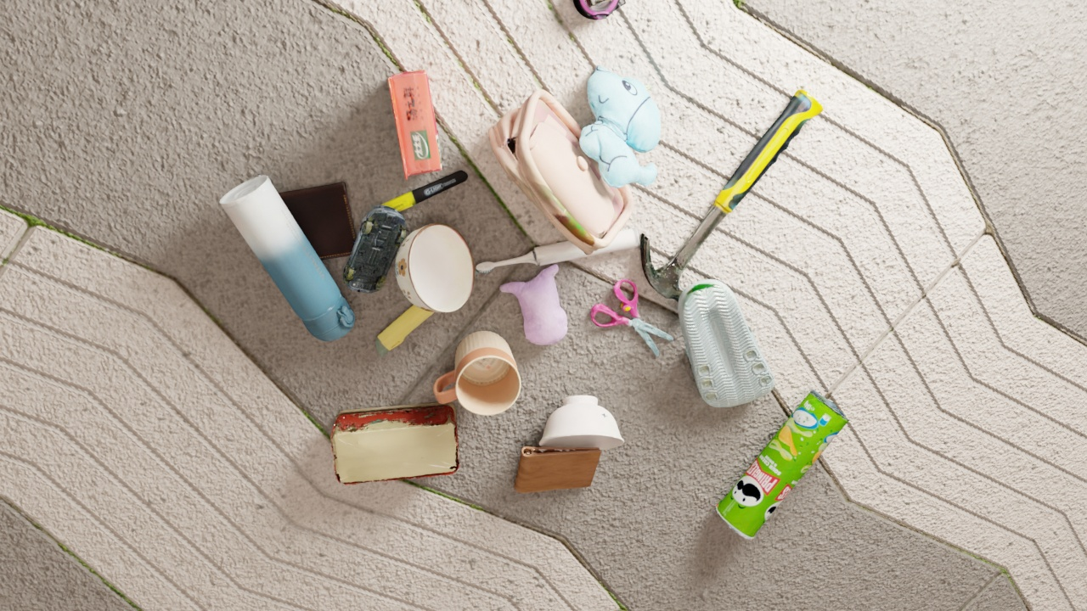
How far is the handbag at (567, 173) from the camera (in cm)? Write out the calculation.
Opposite edges: (510, 111), (615, 238)
Physical size across the line of sight ≈ 19.2 cm
Size in pixels = sqrt((615 - 510)^2 + (238 - 111)^2) = 165 px
Focal length ≈ 780 px
Distance from the camera = focal length * physical size / size in pixels = 780 * 19.2 / 165 = 90.8 cm
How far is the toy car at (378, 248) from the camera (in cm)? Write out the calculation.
Opposite edges: (392, 208), (353, 290)
Physical size across the line of sight ≈ 11.7 cm
Size in pixels = sqrt((392 - 353)^2 + (290 - 208)^2) = 91 px
Distance from the camera = focal length * physical size / size in pixels = 780 * 11.7 / 91 = 100.3 cm
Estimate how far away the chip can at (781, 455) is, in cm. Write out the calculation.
Opposite edges: (832, 401), (730, 526)
Physical size across the line of sight ≈ 24.1 cm
Size in pixels = sqrt((832 - 730)^2 + (526 - 401)^2) = 161 px
Distance from the camera = focal length * physical size / size in pixels = 780 * 24.1 / 161 = 116.8 cm
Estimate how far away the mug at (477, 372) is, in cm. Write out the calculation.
Opposite edges: (434, 383), (521, 383)
Physical size across the line of sight ≈ 11.6 cm
Size in pixels = 521 - 434 = 87 px
Distance from the camera = focal length * physical size / size in pixels = 780 * 11.6 / 87 = 104.0 cm
